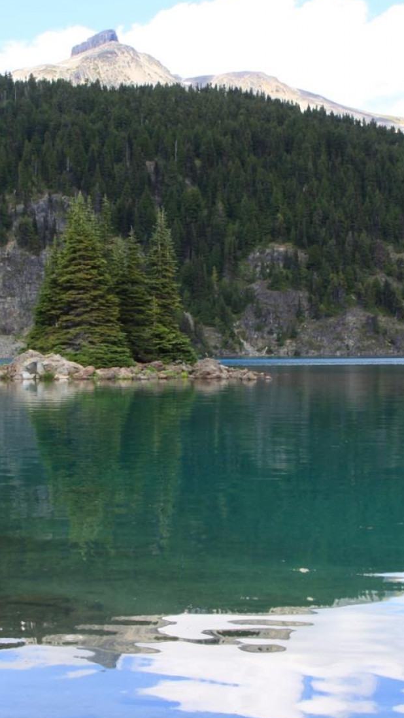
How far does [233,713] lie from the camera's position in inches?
334

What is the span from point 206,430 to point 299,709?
1099 inches

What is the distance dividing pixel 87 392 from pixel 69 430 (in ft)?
92.4

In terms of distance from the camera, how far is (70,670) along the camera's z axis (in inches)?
375

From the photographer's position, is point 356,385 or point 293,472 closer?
point 293,472

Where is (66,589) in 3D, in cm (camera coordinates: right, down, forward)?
(-181, 308, 1287)

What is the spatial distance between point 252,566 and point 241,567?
19 cm

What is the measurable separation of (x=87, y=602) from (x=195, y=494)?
30.7 feet

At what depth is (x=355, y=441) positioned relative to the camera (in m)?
32.3

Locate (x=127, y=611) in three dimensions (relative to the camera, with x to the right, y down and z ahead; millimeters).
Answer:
(-900, 3070, 11714)

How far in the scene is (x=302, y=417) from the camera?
43.1m

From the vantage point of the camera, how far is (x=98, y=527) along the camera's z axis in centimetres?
1759

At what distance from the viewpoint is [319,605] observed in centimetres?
1215

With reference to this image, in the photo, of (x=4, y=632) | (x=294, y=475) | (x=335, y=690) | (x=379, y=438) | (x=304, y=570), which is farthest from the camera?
(x=379, y=438)

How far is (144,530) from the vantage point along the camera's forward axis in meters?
17.2

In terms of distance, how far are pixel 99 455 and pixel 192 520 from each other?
10581 millimetres

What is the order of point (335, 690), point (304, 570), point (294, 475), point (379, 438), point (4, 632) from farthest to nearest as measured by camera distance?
point (379, 438) → point (294, 475) → point (304, 570) → point (4, 632) → point (335, 690)

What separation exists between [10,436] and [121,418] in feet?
28.9

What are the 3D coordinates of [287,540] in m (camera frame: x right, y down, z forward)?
(1.45, 3.09, 16.37)

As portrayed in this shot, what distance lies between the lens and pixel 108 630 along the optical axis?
10943 millimetres

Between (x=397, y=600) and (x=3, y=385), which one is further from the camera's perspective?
(x=3, y=385)

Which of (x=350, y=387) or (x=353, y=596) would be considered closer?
(x=353, y=596)

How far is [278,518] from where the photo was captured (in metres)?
18.3
